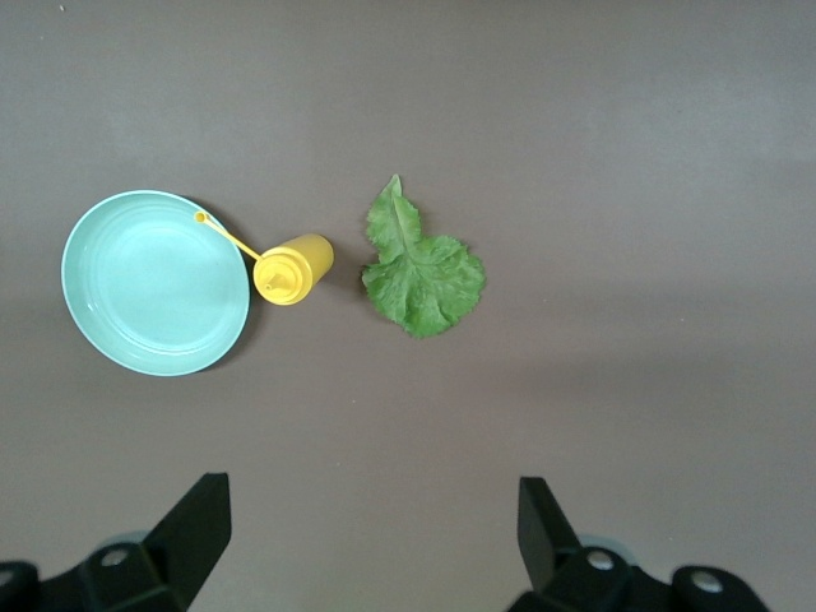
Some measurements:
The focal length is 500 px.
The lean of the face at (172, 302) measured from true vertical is 88 degrees.
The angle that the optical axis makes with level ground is 78 degrees.
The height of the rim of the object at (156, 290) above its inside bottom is 0.7 inches.
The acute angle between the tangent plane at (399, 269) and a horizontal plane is 3 degrees.
